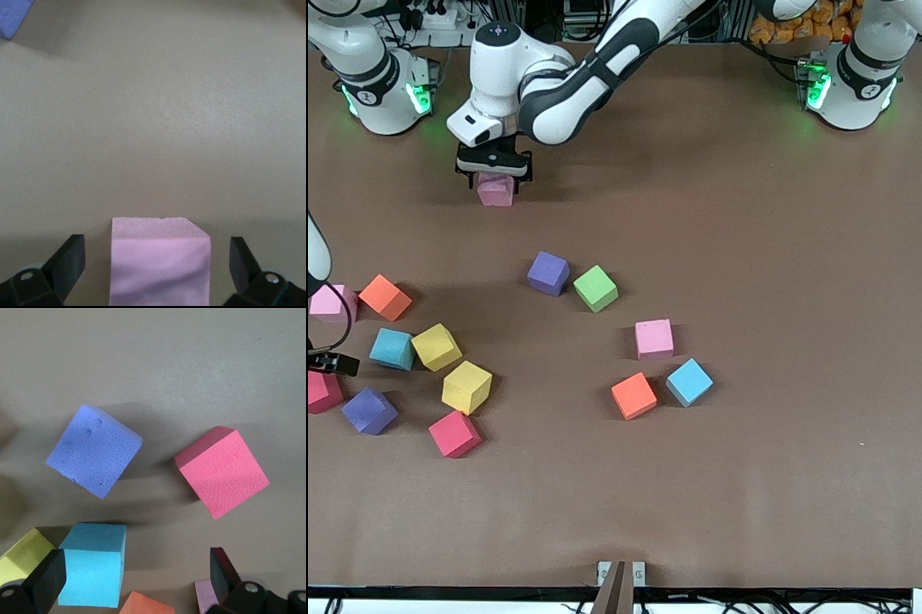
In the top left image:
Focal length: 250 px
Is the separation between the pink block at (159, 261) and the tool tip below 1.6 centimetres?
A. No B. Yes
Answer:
A
